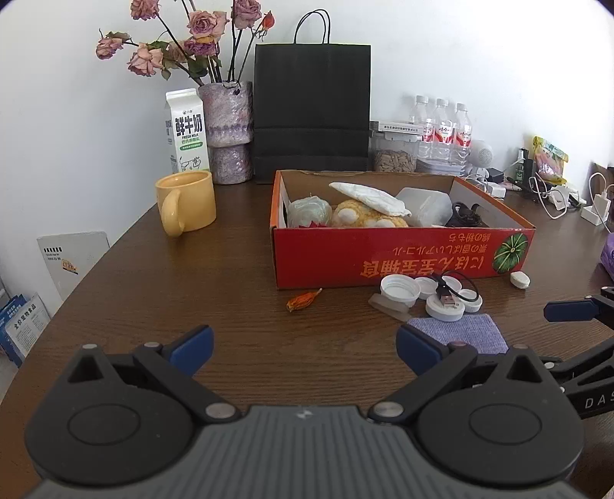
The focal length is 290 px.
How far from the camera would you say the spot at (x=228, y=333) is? 9.5 in.
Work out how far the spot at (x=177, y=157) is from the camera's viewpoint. 20.6 in.
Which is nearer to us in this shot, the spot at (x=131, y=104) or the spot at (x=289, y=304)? The spot at (x=289, y=304).
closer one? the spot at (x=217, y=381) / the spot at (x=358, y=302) The spot at (x=217, y=381).
